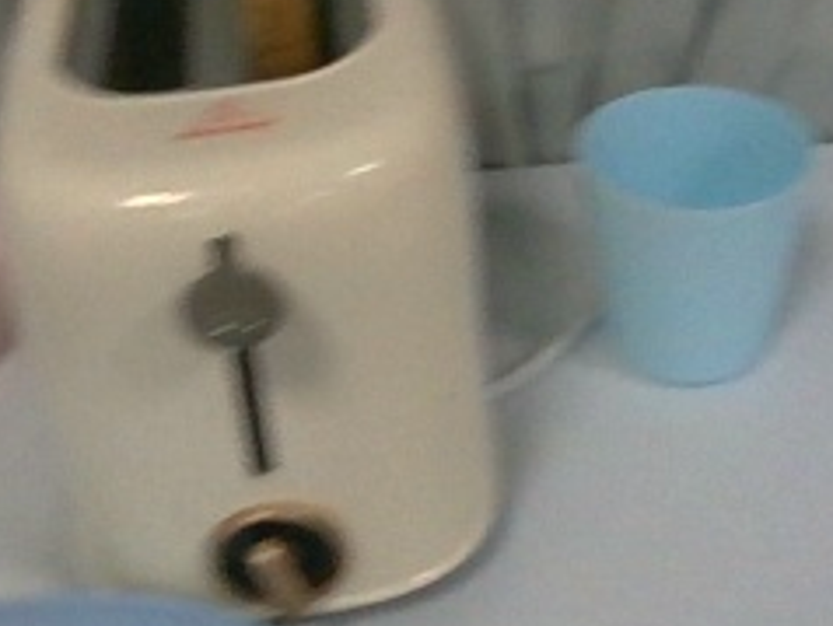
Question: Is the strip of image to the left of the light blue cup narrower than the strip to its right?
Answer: no

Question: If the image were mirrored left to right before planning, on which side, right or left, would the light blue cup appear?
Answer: left

